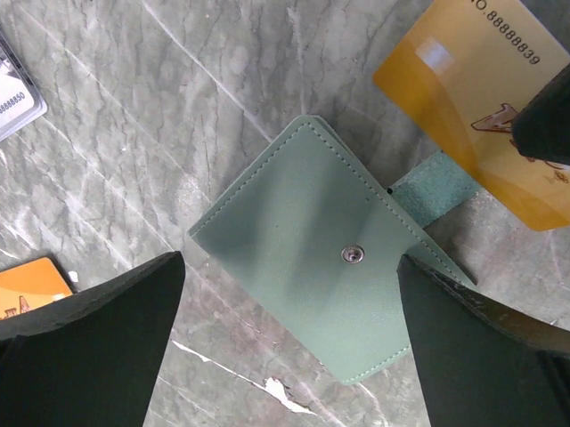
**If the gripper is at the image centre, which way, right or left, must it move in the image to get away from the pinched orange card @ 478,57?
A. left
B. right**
A

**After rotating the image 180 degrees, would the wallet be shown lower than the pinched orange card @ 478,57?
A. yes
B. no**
B

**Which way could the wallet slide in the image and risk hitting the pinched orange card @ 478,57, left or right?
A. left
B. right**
B

